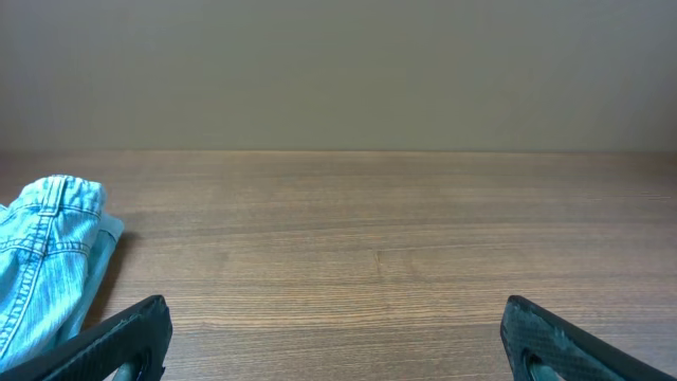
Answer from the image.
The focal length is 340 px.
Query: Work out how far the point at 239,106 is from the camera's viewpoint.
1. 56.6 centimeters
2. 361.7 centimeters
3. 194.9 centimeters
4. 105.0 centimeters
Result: 1
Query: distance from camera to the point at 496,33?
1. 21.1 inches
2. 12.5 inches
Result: 1
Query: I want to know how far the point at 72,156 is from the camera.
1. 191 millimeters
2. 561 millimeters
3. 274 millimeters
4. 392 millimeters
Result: 2
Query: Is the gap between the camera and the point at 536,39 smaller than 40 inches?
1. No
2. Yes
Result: 2
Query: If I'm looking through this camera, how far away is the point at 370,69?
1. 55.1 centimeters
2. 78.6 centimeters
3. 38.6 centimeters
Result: 1
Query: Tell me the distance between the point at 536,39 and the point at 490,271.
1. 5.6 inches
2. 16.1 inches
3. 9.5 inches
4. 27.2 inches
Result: 2
